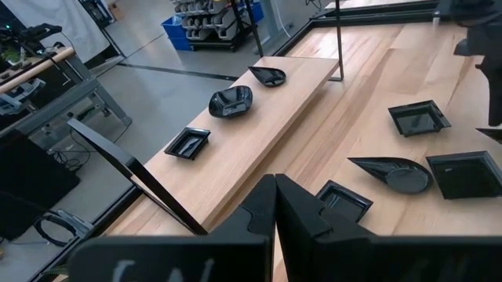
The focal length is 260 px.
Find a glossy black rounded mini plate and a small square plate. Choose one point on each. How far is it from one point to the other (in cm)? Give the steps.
Glossy black rounded mini plate: pixel (230, 102), depth ≈ 48.3 cm
Small square plate: pixel (346, 202), depth ≈ 31.5 cm
Offset in the image plane ≈ 21.9 cm
Depth offset = 48.3 - 31.5 = 16.8 cm
Distance = √(offset in the image plane² + depth offset²) = √(21.9² + 16.8²) = 27.6 cm
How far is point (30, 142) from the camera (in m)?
1.863
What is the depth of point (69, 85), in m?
2.269
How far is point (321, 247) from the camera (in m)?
0.053
